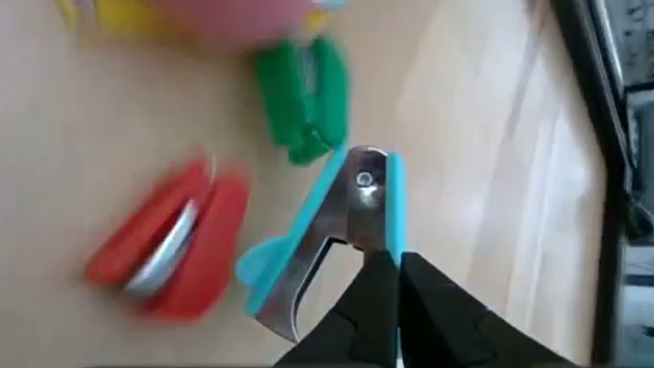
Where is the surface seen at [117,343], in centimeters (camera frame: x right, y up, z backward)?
(-4.6, -3.5, -10.3)

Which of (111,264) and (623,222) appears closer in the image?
(111,264)

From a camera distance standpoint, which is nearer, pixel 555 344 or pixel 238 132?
pixel 238 132

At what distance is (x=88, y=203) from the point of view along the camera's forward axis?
102 millimetres

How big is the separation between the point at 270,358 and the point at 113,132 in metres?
0.075

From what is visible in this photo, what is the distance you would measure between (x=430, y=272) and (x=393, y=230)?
28 millimetres

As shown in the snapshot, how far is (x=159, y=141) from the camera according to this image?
11.5 centimetres

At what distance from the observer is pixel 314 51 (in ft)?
0.447

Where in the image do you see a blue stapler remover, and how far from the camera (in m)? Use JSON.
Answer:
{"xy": [327, 230], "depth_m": 0.123}

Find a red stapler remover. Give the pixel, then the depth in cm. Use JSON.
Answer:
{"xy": [172, 247], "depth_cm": 10.6}

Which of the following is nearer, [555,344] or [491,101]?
[491,101]

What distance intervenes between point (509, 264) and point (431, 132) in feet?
0.364

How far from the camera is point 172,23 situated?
0.114 m

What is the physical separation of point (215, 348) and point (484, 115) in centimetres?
19.9

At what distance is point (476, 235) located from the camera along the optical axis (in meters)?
0.240

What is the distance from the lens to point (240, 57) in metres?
0.135

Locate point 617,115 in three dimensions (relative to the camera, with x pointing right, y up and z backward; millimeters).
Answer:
(299, 70, -456)

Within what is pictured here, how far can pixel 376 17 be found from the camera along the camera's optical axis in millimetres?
187

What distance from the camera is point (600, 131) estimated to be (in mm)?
465
